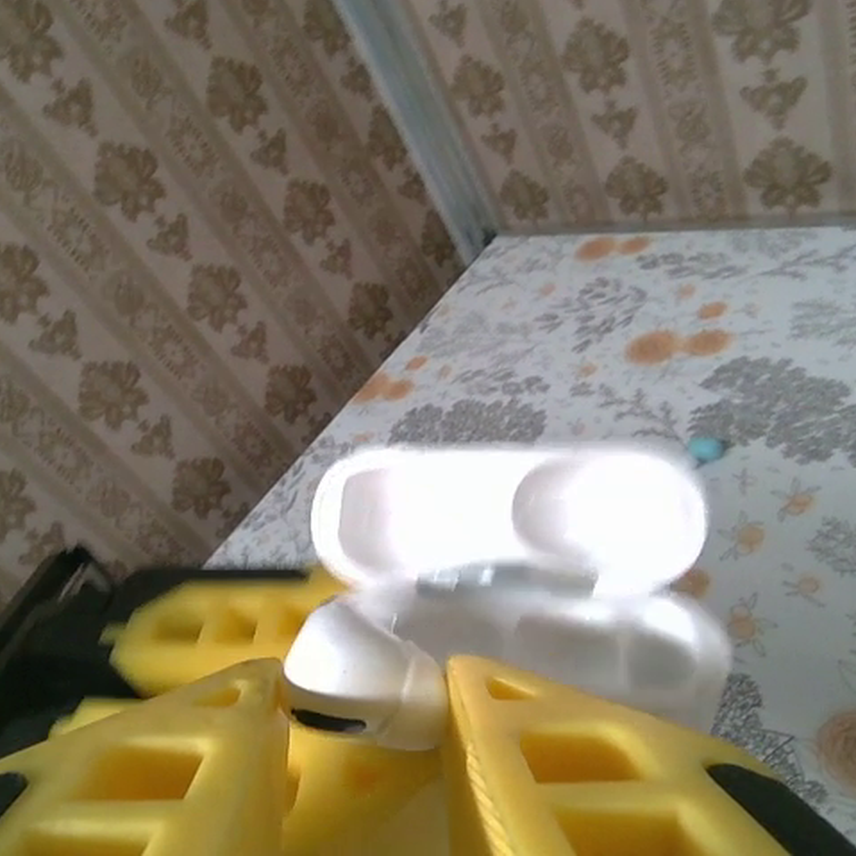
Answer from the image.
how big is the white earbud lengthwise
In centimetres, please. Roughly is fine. 2cm.
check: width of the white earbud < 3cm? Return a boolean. True
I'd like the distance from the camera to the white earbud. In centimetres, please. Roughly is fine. 8cm.
